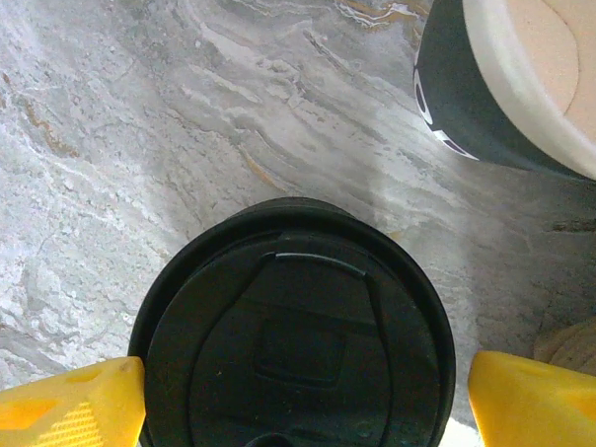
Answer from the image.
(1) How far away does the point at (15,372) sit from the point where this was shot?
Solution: ~19.1 cm.
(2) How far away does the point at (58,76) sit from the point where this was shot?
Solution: ~17.0 cm.
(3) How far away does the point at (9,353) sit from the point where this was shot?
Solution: ~19.0 cm.
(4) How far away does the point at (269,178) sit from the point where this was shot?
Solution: ~16.7 cm.
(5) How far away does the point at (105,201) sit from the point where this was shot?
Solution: ~17.5 cm.
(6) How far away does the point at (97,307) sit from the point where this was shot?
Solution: ~18.2 cm.
